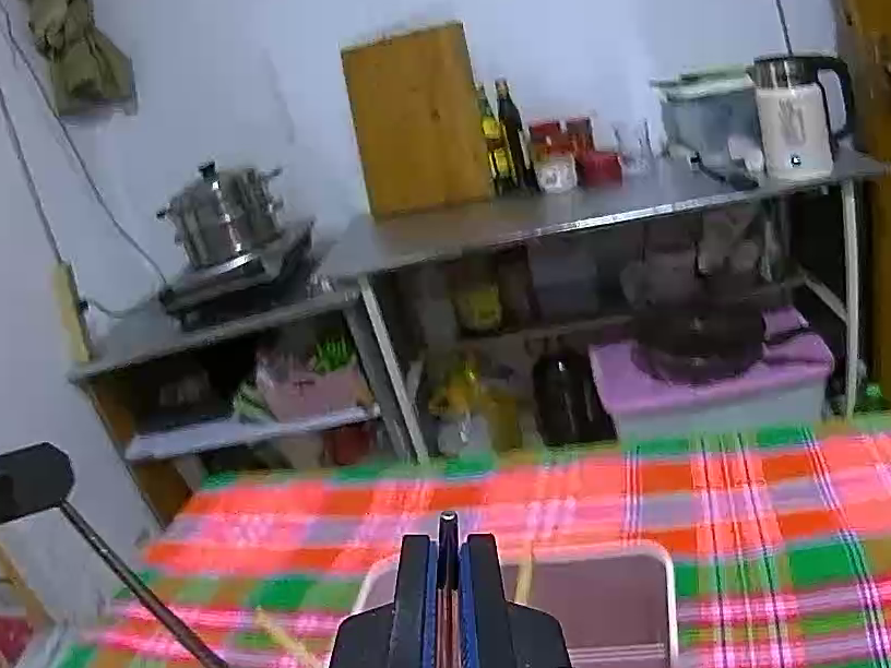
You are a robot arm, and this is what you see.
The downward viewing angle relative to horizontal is 21°.
